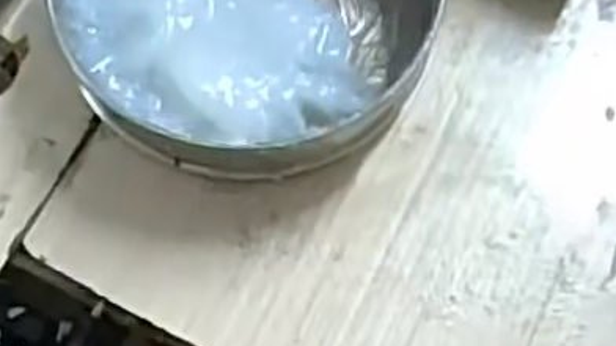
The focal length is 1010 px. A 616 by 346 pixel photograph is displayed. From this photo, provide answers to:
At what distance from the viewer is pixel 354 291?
0.350 m

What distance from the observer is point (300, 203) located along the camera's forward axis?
14.27 inches

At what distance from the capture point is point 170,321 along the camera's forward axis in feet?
1.130

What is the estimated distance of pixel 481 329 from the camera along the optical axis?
34.5 cm

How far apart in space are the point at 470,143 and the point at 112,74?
0.438 feet

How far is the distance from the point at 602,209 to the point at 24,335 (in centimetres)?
44.0

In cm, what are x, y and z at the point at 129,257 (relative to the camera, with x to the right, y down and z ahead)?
(-6.3, 3.0, 35.5)

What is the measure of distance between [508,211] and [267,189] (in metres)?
0.086

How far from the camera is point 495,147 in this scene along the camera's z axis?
0.374m

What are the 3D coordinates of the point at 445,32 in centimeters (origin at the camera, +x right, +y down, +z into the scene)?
(5.3, -5.4, 38.8)

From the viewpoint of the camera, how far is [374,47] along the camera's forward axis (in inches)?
15.21

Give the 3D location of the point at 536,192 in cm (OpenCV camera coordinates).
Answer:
(8.2, 0.7, 36.6)

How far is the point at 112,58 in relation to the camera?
363mm

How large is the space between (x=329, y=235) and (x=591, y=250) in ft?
0.298

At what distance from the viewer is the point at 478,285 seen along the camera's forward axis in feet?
1.154

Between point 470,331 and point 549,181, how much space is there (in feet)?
0.209

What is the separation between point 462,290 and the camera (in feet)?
1.150
